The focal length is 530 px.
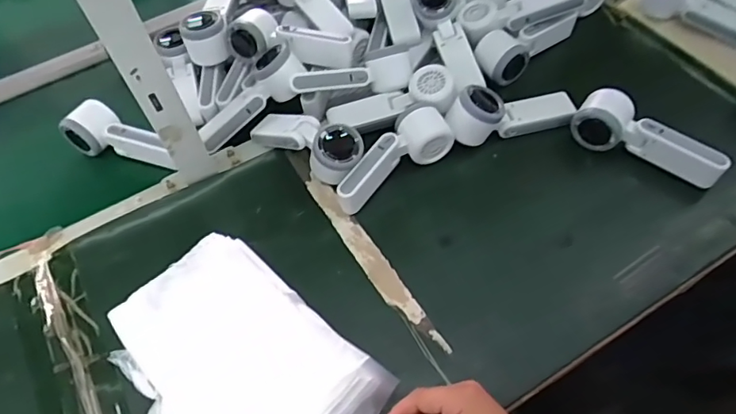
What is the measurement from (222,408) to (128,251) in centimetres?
23.2

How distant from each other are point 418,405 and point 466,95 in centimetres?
35.5

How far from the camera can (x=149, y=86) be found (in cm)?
52.6

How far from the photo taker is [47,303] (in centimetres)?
57.2

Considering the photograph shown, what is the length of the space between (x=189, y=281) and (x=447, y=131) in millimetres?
335

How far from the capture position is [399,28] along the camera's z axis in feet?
2.352

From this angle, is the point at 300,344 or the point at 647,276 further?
the point at 647,276

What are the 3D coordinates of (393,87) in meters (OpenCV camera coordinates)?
(0.033, -0.152, 0.674)

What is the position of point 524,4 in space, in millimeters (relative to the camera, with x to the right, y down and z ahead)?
(205, -266, 693)

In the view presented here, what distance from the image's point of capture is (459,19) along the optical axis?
2.356 feet

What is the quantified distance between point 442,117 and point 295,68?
19.7 cm

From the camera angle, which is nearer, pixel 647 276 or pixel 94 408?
pixel 94 408

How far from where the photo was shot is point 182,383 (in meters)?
0.474

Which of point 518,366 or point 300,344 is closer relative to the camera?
point 300,344

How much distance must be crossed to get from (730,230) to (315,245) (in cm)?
45.2

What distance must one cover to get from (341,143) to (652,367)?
799 millimetres

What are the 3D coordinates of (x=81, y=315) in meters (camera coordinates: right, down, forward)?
(-0.302, 0.114, 0.556)

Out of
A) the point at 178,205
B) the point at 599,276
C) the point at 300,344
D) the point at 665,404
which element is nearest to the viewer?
the point at 300,344

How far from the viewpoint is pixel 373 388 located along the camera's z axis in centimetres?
47.3

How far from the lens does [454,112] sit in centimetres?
63.4

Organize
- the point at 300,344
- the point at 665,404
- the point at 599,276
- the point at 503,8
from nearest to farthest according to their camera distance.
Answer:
the point at 300,344
the point at 599,276
the point at 503,8
the point at 665,404

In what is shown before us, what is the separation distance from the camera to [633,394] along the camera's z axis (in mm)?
1078

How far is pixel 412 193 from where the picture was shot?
649 mm
